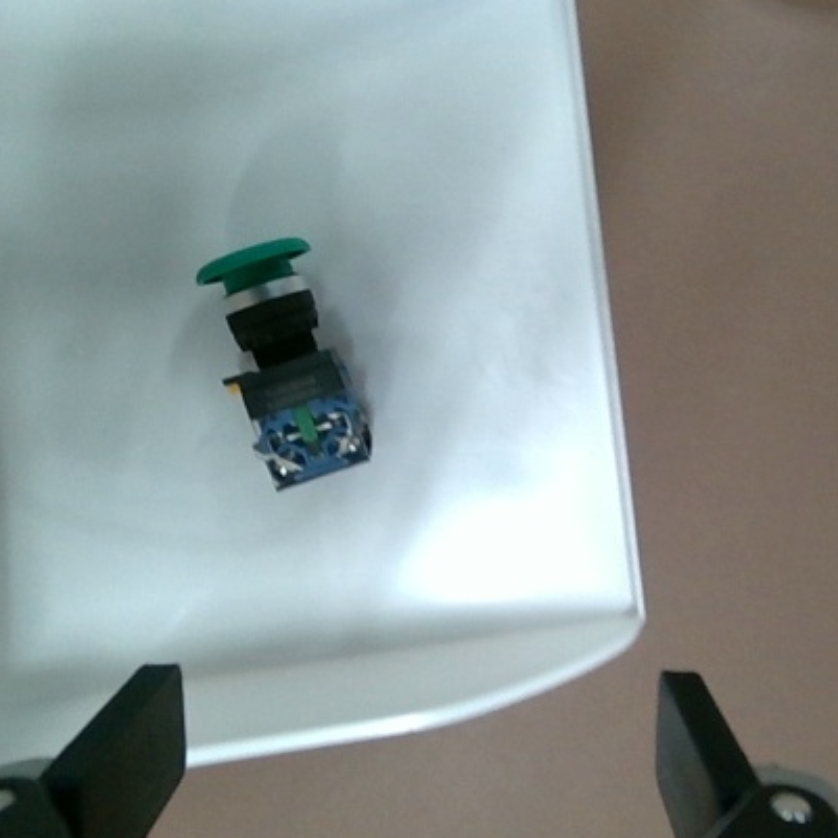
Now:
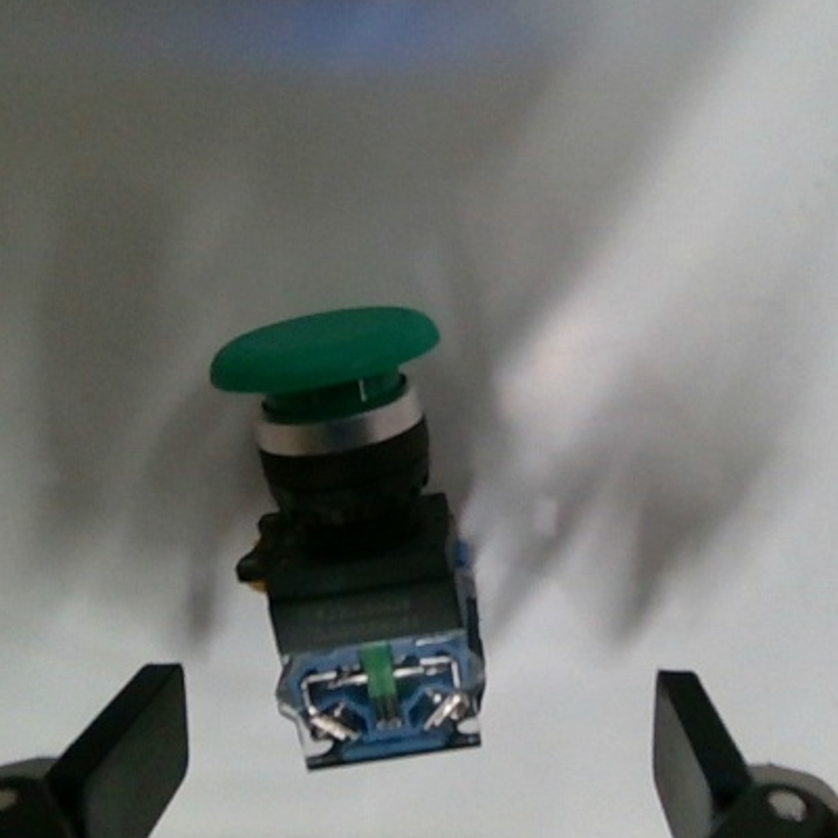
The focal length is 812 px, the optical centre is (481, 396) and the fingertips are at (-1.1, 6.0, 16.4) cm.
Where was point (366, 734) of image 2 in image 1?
[306, 465]
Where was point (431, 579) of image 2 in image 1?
[323, 364]
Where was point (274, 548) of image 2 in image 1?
[241, 374]
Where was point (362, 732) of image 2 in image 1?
[304, 464]
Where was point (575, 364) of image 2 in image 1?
[394, 283]
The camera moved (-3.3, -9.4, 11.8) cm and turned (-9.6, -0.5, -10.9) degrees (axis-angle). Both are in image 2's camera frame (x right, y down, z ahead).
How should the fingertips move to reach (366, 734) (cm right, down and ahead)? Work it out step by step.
In image 1: (306, 465)
Lens distortion: small
With the camera's turn undone = (306, 465) rotated by (9.6, 0.5, 10.9) degrees = (316, 296)
Disparity in y = 296 - 734 = -438 px
Pixels from centre = 296 - 396 = -100 px
Depth = (focal length × move down - pixels from centre × move ahead) / disparity = (812 × (-9.4) - (-100) × 11.8) / (-438) = (-7632.8 - (-1180)) / (-438) = -6452.8 / (-438) = 14.7 cm
Right of the camera = (x - centre x) × depth / focal length = (366 - 481) × 14.7 / 812 = -2.1 cm
Down from the camera = (y - centre y) × depth / focal length = (734 - 396) × 14.7 / 812 = 6.1 cm
Offset = (right, down, depth) - fingertips = (-2.1, 6.1, 14.7) - (-1.1, 6.0, 16.4) = (-1.0, 0.1, -1.7) cm
Between the fingers? yes
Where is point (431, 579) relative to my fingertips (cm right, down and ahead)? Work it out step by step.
In image 1: (323, 364)
Lens distortion: small
With the camera's turn undone = (323, 364) rotated by (9.6, 0.5, 10.9) degrees = (349, 197)
Disparity in y = 197 - 579 = -382 px
Pixels from centre = 197 - 396 = -199 px
Depth = (focal length × move down - pixels from centre × move ahead) / disparity = (812 × (-9.4) - (-199) × 11.8) / (-382) = (-7632.8 - (-2348.2)) / (-382) = -5284.6 / (-382) = 13.8 cm
Right of the camera = (x - centre x) × depth / focal length = (431 - 481) × 13.8 / 812 = -0.8 cm
Down from the camera = (y - centre y) × depth / focal length = (579 - 396) × 13.8 / 812 = 3.1 cm
Offset = (right, down, depth) - fingertips = (-0.8, 3.1, 13.8) - (-1.1, 6.0, 16.4) = (0.3, -2.9, -2.6) cm
Between the fingers? no
